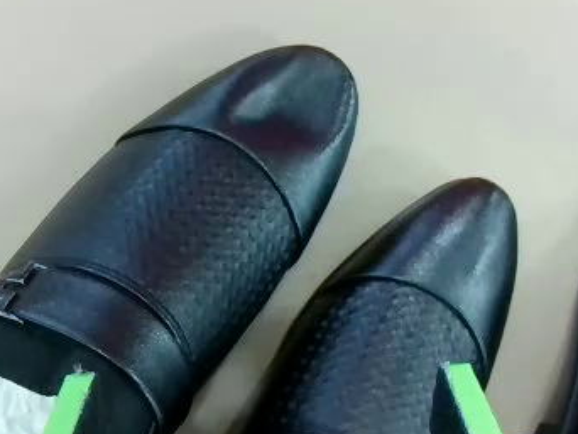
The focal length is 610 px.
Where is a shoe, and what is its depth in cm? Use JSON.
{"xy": [142, 279], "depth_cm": 18.8}
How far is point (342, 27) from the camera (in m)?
0.289
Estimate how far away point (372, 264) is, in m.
0.240
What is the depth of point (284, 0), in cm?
28.6
